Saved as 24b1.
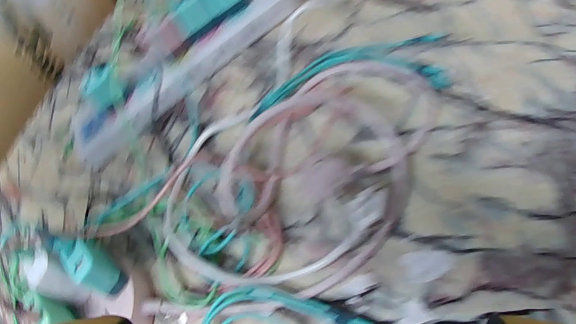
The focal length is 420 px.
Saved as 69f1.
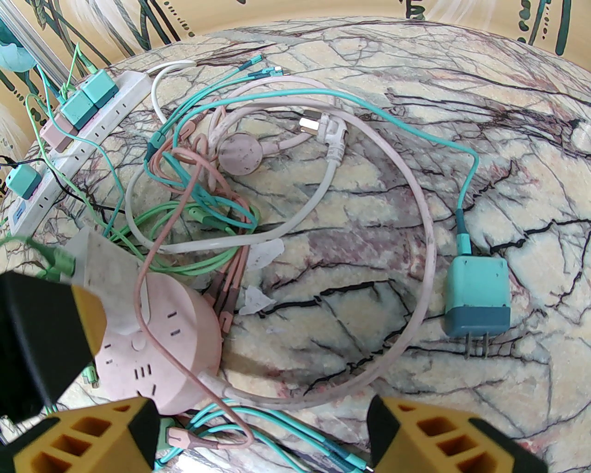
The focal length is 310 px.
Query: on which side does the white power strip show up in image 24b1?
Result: left
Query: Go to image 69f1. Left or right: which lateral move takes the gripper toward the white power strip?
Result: left
